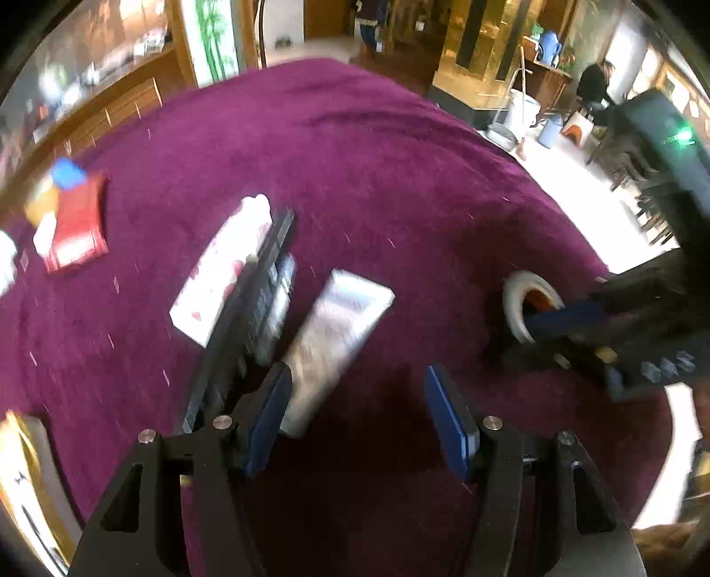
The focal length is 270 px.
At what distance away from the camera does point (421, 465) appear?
12.7 cm

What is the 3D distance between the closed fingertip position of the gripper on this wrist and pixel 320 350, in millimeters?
27

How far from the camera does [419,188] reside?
21.6 cm

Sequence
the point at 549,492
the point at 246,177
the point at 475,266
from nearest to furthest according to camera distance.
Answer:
1. the point at 549,492
2. the point at 475,266
3. the point at 246,177

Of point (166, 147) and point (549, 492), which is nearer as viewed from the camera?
point (549, 492)

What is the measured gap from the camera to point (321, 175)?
0.217 meters

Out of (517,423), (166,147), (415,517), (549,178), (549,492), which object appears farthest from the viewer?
(549,178)

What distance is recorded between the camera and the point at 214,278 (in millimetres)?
160

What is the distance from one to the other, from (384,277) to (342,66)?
452mm

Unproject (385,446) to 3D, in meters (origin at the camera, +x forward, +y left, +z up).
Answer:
(0.131, -0.016, -0.079)

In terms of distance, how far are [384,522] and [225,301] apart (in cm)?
15.7

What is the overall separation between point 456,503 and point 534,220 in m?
0.239

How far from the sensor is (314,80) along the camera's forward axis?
0.321 m

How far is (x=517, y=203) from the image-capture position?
0.707 ft

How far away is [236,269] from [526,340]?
7.27 inches

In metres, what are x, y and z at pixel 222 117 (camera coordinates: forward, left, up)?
(0.269, 0.177, 0.242)

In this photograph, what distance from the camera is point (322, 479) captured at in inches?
4.79

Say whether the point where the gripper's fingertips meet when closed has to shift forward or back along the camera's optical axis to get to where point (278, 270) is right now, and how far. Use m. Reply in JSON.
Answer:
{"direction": "forward", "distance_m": 0.028}

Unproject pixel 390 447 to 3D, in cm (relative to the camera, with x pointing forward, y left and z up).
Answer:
(13.1, -1.9, -7.9)

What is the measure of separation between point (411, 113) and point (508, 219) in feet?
0.572

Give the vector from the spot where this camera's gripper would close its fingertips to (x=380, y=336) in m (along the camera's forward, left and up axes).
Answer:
(0.028, -0.014, 0.014)

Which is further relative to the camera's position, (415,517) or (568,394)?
(568,394)

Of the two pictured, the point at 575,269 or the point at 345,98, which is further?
the point at 345,98

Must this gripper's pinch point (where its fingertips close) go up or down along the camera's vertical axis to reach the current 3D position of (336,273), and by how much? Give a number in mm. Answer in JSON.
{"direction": "up", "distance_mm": 52}

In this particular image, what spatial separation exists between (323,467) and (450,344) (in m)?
0.103

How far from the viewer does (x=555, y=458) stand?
0.055 meters

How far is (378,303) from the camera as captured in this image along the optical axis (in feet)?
0.536
